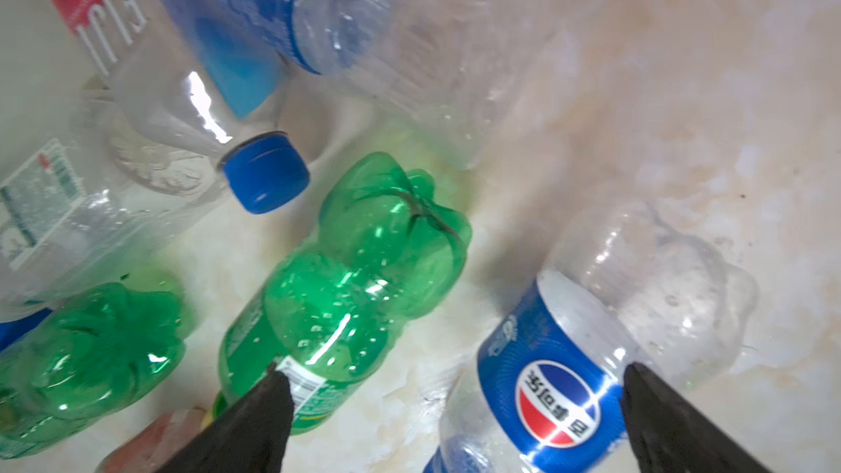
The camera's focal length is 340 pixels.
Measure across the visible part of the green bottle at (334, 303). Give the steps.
Physical size ≈ 5.5 cm
Opposite edges: (280, 263), (393, 347)
Size in the image = √((393 - 280)² + (347 - 263)²) = 141 px
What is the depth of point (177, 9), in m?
0.128
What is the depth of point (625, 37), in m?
0.142
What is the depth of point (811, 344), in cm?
14.4
